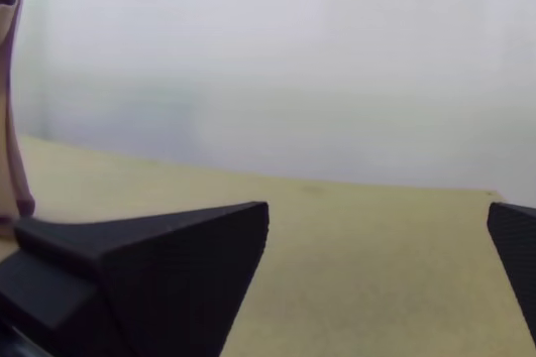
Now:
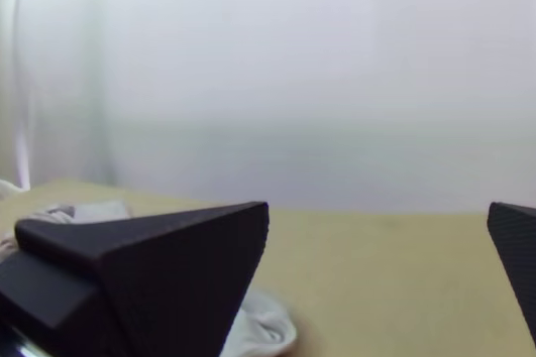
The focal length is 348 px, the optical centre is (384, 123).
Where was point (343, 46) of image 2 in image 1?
[283, 7]
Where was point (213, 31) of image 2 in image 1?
out of view
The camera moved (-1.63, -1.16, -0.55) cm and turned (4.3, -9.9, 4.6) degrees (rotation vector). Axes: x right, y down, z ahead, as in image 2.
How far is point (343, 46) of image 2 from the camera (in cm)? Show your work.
Same point in image 1: (283, 7)
Lens distortion: too large to triangulate
Estimated depth ≈ 61.8 cm
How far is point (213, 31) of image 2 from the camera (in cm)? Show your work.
Same point in image 1: out of view, so can't triangulate
Estimated depth ≈ 63.1 cm
